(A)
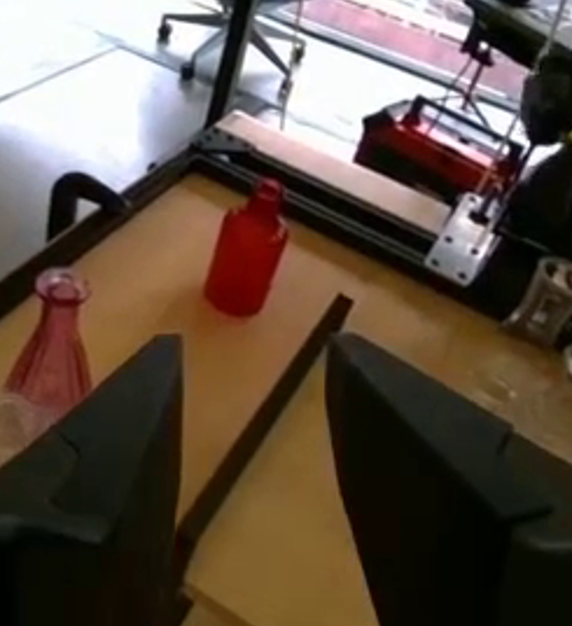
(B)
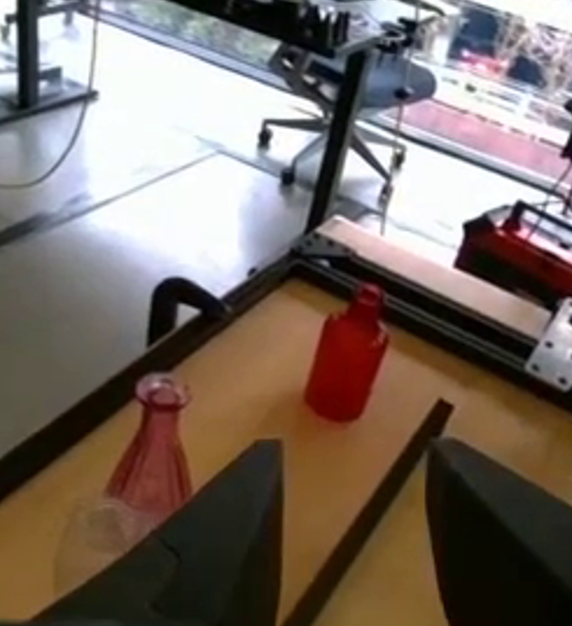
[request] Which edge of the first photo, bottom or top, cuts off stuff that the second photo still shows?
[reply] Top.
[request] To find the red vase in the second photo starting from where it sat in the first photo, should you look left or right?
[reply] Right.
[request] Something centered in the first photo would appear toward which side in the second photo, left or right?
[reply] Right.
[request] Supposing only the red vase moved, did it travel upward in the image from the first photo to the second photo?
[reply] No.
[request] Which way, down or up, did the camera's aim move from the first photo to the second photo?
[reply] Up.
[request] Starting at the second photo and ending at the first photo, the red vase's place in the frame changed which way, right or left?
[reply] Left.
